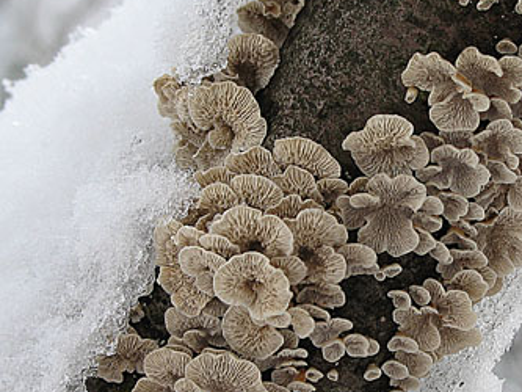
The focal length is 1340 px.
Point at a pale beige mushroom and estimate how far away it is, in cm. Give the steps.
Pixel: (386, 214)
Endpoints: (370, 246), (403, 174)
Apparent size = sqrt((403 - 370)^2 + (246 - 174)^2) = 79 px
Real size: about 2.0 cm
Depth = focal length * real size / apparent size = 1340 * 2.0 / 79 = 33.9 cm
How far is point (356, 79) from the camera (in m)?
0.339
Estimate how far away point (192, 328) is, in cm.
33.3
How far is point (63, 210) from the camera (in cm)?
36.1
